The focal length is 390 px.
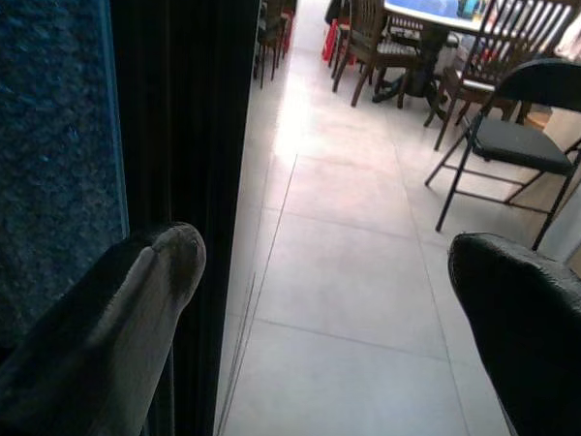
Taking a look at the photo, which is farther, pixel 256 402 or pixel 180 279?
pixel 256 402

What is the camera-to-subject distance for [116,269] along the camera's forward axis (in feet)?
0.229

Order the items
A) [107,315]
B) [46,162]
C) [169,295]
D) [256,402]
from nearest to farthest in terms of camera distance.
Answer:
[107,315] → [169,295] → [46,162] → [256,402]

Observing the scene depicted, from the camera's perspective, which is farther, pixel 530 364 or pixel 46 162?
pixel 46 162

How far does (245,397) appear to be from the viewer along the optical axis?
2.945ft

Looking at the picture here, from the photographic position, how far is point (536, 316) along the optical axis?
0.231 feet

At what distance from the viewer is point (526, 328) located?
2.88 inches

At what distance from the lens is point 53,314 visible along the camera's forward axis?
61 millimetres

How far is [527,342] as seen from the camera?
7.3cm

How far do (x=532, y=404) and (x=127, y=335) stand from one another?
0.238ft

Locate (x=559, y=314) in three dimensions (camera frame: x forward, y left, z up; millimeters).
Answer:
(66, -45, -16)

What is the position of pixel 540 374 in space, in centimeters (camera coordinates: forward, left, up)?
(7.0, -4.4, -2.7)

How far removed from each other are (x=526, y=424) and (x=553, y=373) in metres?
0.015

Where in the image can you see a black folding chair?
(502,143)

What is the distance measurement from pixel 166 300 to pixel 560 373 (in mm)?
73

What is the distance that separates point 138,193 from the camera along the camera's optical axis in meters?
0.235

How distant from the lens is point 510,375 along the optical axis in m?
0.079
